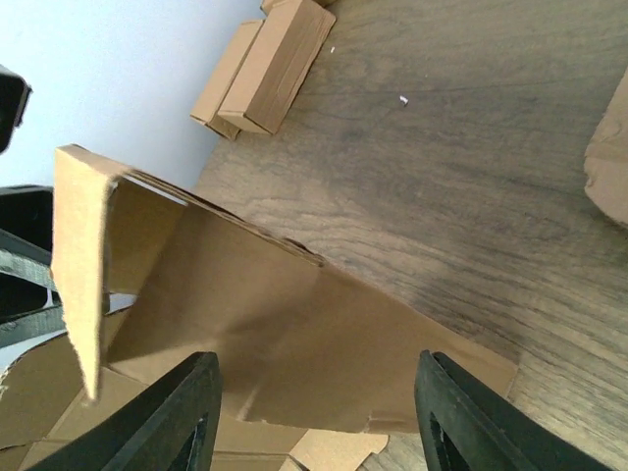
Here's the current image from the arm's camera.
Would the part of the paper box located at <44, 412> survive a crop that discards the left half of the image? no
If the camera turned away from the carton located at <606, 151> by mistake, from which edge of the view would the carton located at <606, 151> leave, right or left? right
